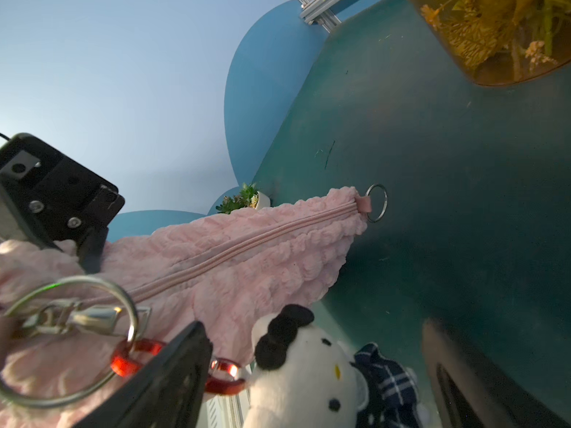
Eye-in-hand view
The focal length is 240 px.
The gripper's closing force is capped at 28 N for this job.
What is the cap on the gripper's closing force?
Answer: The closing force is capped at 28 N.
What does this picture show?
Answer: It shows a fluffy pink zippered bag with a small white plush toy beside it, seen up close over a dark green surface.
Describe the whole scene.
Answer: A fluffy pink bag with a zipper and metal rings stretches across the left and middle of a tilted view, with a white plush toy wearing a black bow just below it. Behind them is a dark green surface with a small plant at its edge and a container of yellow and green bits in the top right corner. Pale and blue wall areas fill the upper left, and blurry dark gripper fingers show along the bottom.
How far is the decoration located at (299, 381) from the fingertips, broken down into sideways, up-down and forward-back? Report lengths in millimeters.
Answer: 10 millimeters left, then 40 millimeters down, then 7 millimeters forward
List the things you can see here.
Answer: A pink zippered bag, metal rings, a red clip, a white plush toy with a black bow, a small plant, a container with yellow-green contents, and black gripper parts.
